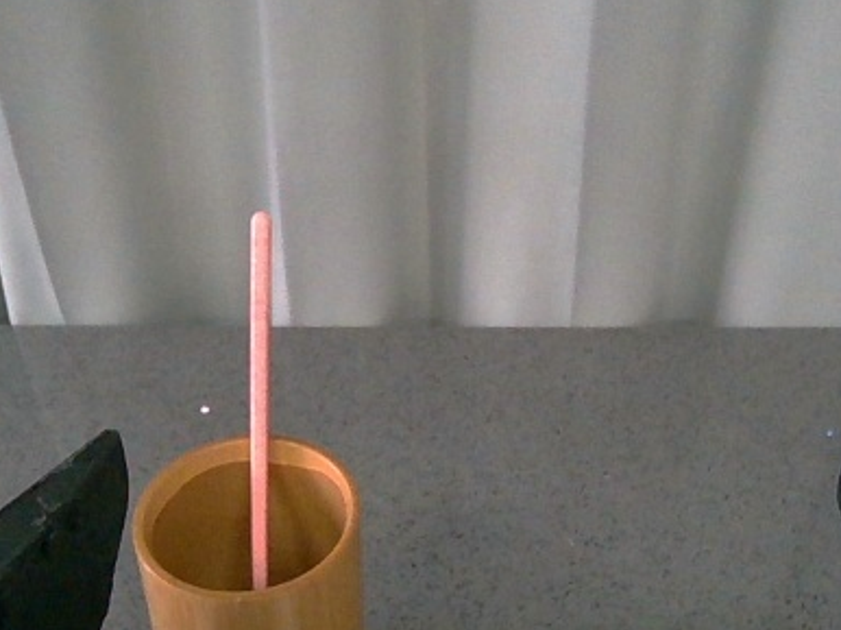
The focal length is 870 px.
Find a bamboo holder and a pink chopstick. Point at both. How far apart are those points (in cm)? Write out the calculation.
Bamboo holder: at (249, 613), depth ~ 28.0 cm
Pink chopstick: at (256, 382), depth ~ 33.4 cm
Offset across the image ~ 6.8 cm
Depth offset = 33.4 - 28.0 = 5.4 cm
Total distance = sqrt(offset across the image**2 + depth offset**2) = sqrt(6.8**2 + 5.4**2) = 8.7 cm
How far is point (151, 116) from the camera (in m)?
0.595
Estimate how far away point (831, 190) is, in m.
0.586
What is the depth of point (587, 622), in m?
0.416
